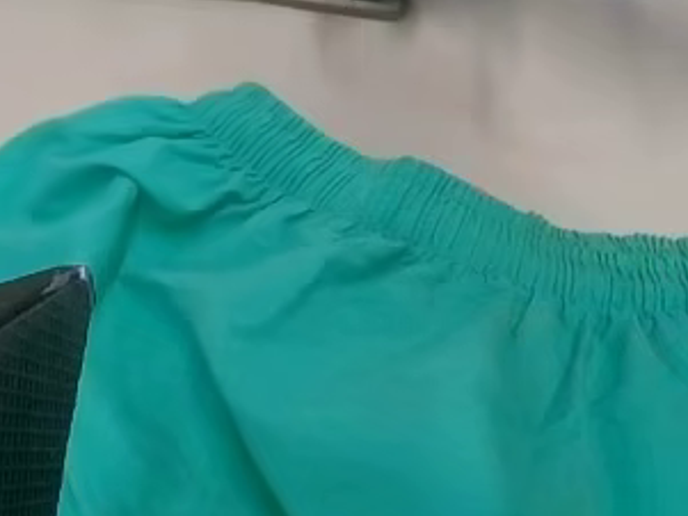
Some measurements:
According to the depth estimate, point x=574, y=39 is 43.0 cm from the camera.
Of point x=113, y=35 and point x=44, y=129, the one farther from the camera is point x=113, y=35.
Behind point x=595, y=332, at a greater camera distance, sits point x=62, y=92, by 14.6 cm.
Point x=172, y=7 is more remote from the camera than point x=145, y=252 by 17.4 cm.
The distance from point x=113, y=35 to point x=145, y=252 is 19.8 cm.
